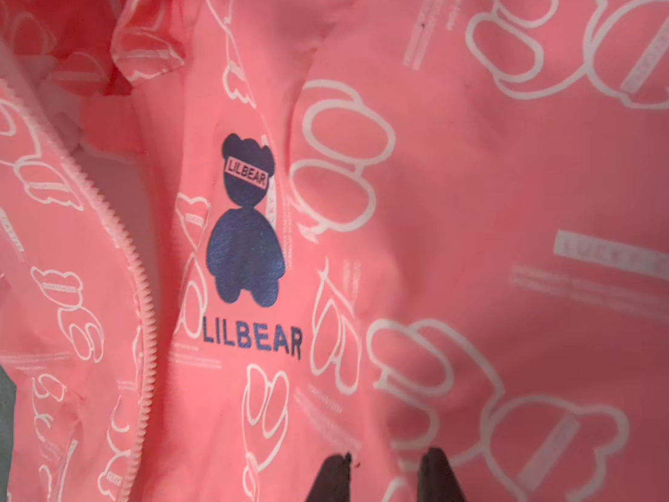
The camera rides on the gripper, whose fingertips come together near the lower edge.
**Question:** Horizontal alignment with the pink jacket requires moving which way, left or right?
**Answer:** Right

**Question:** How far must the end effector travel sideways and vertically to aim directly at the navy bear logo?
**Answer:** Left 60 mm, up 10 mm

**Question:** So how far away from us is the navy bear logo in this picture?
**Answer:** 177 mm

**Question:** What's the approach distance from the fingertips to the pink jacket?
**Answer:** 40 mm

